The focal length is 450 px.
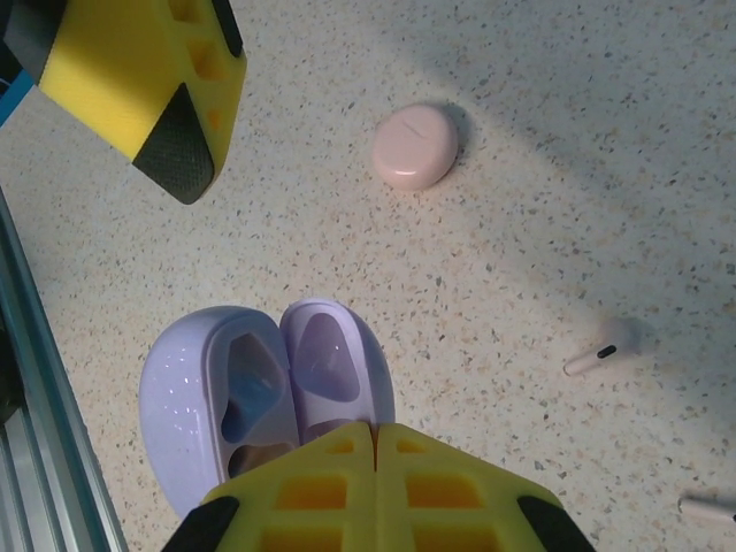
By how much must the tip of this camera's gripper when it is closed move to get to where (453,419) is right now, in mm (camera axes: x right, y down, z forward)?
(39, 31, 121)

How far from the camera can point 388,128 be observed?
25.2 centimetres

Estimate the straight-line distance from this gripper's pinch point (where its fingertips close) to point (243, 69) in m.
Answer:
0.100

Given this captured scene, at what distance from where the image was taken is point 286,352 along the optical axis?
9.6 centimetres

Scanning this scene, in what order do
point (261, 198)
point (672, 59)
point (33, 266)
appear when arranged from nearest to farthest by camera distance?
point (672, 59) → point (261, 198) → point (33, 266)

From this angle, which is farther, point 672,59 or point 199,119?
point 672,59

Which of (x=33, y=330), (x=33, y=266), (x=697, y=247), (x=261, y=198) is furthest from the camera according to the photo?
(x=33, y=266)

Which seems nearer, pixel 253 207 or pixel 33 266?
pixel 253 207

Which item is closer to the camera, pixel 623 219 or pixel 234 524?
pixel 234 524

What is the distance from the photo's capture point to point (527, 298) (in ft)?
0.702

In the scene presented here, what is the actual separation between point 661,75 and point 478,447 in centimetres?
19.7

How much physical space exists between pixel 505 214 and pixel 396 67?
12.7cm

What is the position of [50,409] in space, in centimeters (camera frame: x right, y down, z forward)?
(-24.8, 10.0, 34.6)

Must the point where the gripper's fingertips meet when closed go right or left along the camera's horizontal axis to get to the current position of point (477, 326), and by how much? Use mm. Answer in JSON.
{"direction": "right", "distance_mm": 52}

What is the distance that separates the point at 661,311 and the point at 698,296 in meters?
0.015

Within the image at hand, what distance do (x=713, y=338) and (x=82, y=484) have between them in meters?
0.382

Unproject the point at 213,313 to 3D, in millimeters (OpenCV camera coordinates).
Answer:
(-30, 6, 85)

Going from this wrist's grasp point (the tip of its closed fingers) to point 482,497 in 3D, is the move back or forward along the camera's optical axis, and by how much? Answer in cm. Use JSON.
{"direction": "back", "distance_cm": 3.0}

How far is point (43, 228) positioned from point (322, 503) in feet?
1.530

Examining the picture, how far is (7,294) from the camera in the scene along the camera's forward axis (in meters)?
0.404

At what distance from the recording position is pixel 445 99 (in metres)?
0.262

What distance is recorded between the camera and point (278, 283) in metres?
0.281

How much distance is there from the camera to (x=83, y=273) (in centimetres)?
37.3

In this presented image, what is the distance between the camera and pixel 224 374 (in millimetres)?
81

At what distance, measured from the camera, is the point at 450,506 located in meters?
0.072

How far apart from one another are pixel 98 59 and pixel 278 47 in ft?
0.900

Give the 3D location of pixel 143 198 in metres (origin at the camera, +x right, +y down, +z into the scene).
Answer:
(-0.184, -0.067, 0.364)
